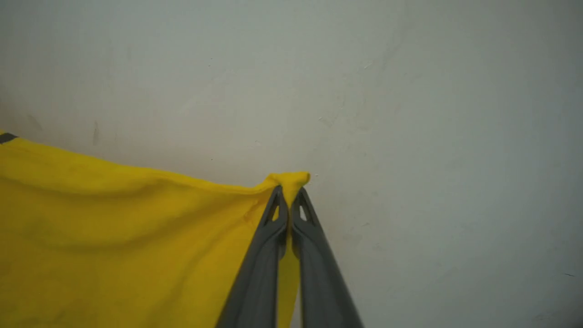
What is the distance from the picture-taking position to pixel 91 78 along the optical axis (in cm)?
18.9

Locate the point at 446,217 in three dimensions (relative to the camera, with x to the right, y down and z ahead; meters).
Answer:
(0.186, 0.065, 0.264)

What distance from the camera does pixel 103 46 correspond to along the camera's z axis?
0.180 metres

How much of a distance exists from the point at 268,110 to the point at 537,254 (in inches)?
16.82

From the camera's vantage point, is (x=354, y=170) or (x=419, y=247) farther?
(x=419, y=247)

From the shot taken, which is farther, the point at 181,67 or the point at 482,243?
the point at 482,243

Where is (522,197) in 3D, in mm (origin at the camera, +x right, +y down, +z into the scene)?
(274, 40, 254)

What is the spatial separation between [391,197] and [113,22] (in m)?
0.305

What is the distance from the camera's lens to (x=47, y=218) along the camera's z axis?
16.2 cm

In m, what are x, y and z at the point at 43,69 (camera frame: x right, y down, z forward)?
(-0.217, -0.083, 0.185)

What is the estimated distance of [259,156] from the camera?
0.734 ft

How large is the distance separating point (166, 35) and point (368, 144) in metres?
0.200

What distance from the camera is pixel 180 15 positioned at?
6.78 inches

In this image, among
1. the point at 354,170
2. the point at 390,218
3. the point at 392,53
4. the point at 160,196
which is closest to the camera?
the point at 160,196

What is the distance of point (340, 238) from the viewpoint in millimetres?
280

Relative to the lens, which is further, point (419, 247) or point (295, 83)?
point (419, 247)

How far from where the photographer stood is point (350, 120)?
0.207 m

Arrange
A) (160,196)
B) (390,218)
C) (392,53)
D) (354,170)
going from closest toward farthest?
(160,196), (392,53), (354,170), (390,218)

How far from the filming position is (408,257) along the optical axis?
30.0 cm

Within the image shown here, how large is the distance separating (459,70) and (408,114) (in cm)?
5.4

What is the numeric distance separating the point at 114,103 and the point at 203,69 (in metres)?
0.090

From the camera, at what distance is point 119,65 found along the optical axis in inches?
7.30
